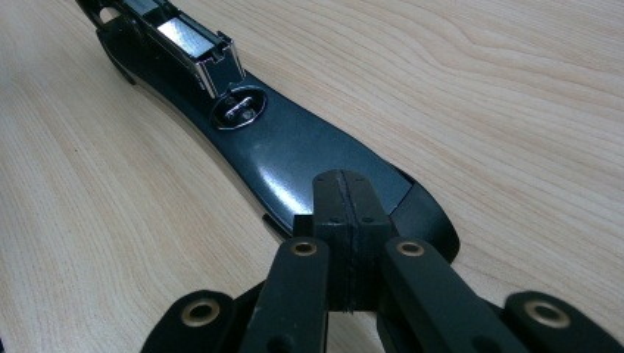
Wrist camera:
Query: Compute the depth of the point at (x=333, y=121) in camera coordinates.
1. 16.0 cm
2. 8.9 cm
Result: 1
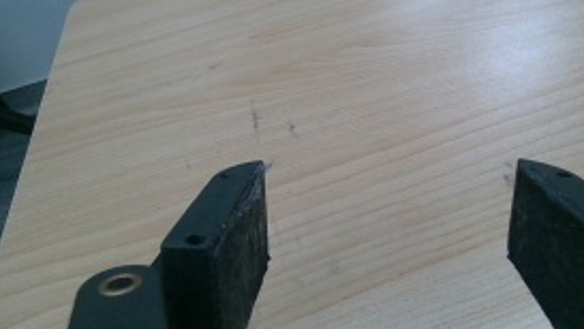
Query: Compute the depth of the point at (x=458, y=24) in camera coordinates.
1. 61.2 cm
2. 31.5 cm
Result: 2
